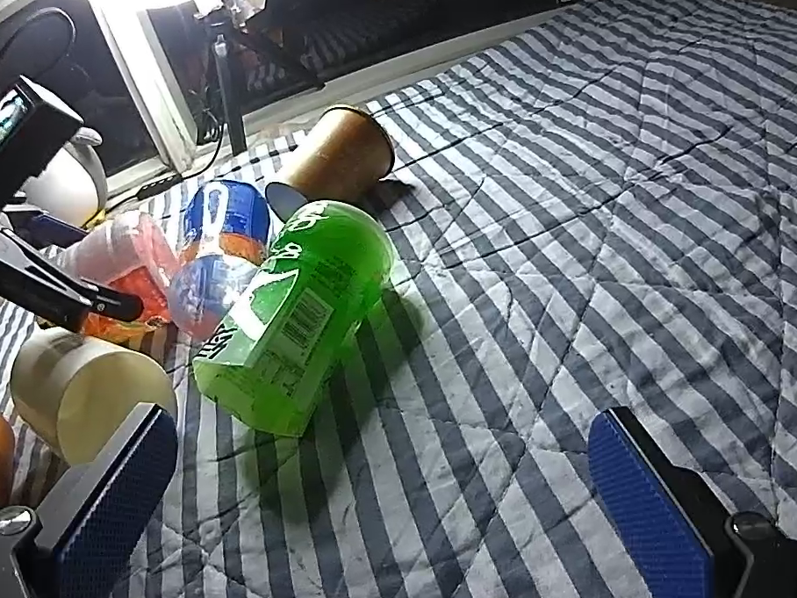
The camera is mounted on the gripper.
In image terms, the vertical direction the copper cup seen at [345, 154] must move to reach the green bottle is down.
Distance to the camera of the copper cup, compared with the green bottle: farther.
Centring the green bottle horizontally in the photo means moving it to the right.
